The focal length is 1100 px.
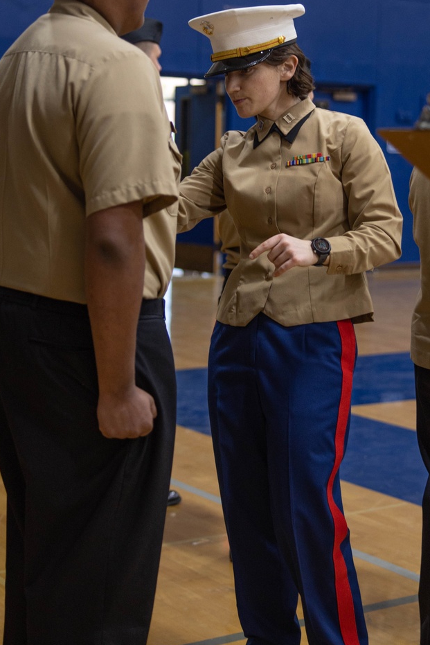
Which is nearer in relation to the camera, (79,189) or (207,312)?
(79,189)

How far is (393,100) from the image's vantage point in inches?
550

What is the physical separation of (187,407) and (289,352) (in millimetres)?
3806

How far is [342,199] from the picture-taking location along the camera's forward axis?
2657 millimetres

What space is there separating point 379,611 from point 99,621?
1490 mm

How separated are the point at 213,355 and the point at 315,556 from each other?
1.83ft

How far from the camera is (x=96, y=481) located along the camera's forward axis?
6.69 ft

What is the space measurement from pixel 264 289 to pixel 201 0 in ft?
34.7

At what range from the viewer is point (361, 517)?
429 cm

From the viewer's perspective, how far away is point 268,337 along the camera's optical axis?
103 inches

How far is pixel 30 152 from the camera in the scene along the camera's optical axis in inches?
77.3

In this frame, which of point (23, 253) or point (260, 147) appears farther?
point (260, 147)

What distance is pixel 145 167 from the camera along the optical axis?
189cm

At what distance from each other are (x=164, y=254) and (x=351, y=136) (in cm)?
76

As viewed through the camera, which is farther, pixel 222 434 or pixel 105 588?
pixel 222 434

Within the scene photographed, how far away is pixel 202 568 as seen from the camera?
146 inches

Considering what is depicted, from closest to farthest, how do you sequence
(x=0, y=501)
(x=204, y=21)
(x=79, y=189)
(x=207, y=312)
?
(x=79, y=189), (x=204, y=21), (x=0, y=501), (x=207, y=312)

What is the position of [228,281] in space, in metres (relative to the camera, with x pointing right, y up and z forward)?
(0.03, 0.10, 2.76)

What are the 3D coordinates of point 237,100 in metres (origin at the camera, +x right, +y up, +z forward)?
(0.05, 0.54, 2.68)

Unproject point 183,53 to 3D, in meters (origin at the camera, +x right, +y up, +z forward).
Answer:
(-0.35, 3.04, 12.46)

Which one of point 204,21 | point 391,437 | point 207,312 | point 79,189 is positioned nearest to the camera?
point 79,189

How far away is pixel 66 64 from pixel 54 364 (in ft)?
1.76

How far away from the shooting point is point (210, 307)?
33.7ft
